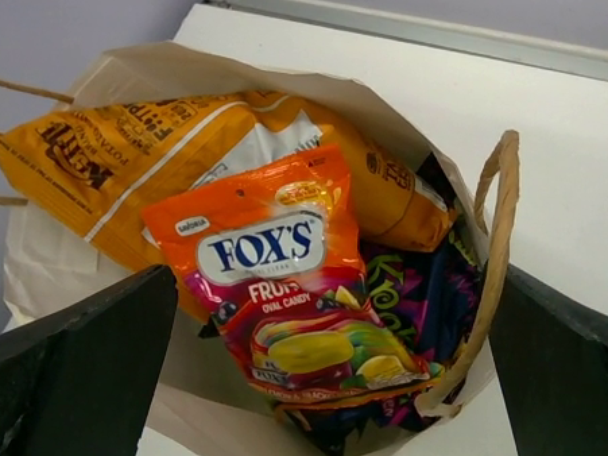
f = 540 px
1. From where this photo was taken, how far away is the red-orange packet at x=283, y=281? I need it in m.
0.294 m
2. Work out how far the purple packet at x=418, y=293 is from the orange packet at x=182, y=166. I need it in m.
0.157 m
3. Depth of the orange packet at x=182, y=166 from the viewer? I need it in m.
0.311 m
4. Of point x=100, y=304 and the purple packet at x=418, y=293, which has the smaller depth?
Point x=100, y=304
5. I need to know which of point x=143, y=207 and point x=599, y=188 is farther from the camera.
Point x=599, y=188
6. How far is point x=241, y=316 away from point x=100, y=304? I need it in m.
0.212 m
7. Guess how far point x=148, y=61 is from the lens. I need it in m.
0.316 m
